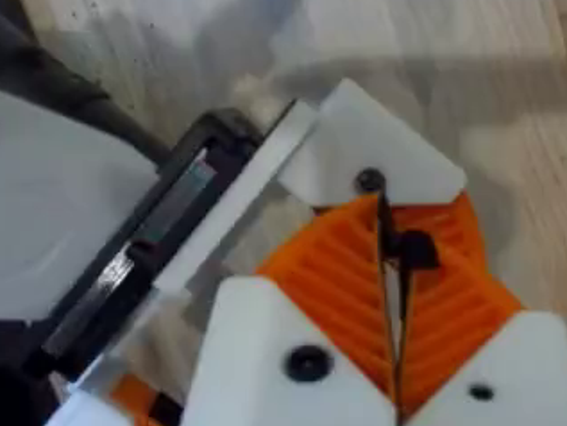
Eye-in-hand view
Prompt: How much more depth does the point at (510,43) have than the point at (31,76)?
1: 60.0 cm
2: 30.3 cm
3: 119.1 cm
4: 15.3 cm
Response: 4

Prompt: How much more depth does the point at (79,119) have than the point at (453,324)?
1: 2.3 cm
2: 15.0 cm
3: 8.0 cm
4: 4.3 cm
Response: 4

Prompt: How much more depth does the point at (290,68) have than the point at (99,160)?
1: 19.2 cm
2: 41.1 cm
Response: 1

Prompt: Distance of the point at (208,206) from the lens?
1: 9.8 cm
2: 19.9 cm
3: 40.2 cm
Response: 2

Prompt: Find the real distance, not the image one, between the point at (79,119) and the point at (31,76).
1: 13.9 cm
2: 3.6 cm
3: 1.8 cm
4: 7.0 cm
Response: 3

